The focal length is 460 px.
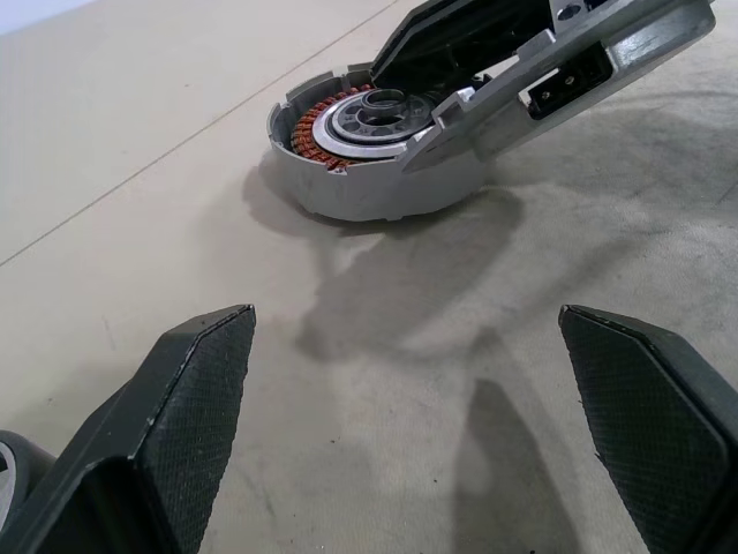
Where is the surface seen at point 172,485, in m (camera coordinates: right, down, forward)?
(-0.028, 0.029, 0.063)

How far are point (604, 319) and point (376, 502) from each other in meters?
0.07

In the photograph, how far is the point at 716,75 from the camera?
22.6cm

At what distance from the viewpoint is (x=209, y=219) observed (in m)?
0.20

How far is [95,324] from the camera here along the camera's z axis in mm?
161

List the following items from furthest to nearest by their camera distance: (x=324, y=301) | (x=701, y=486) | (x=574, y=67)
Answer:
1. (x=324, y=301)
2. (x=574, y=67)
3. (x=701, y=486)

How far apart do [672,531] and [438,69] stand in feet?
0.54

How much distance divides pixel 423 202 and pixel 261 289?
68 millimetres

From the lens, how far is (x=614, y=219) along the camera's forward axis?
0.17 m

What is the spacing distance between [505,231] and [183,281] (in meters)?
0.12

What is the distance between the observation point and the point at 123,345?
0.15 meters

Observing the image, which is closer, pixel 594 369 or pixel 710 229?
pixel 594 369

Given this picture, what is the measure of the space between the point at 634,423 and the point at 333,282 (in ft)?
0.35

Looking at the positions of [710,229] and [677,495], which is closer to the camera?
[677,495]

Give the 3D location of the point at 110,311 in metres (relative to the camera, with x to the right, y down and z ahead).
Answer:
(-0.096, 0.012, 0.166)

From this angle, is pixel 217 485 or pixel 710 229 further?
pixel 710 229

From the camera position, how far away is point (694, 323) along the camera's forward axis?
0.13 metres

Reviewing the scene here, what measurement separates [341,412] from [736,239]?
0.15m

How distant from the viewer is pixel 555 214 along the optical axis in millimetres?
172

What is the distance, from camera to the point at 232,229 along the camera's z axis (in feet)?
0.63

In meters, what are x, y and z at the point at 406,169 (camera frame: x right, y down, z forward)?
(0.012, -0.037, 0.152)

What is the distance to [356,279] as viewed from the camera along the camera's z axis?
16.2 centimetres

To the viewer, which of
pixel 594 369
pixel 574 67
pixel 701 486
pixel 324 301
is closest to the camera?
pixel 701 486
